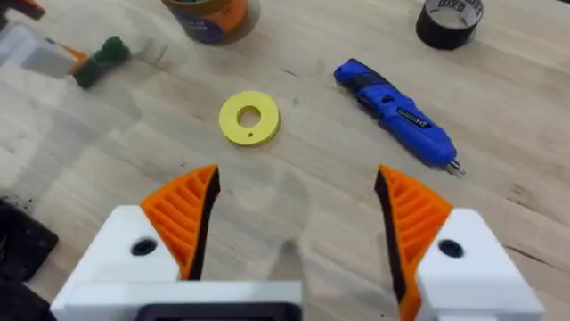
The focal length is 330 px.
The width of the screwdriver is 48 millimetres.
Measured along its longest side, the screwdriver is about 221 millimetres.
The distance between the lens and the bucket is 487 millimetres.
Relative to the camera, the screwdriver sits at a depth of 445 millimetres.
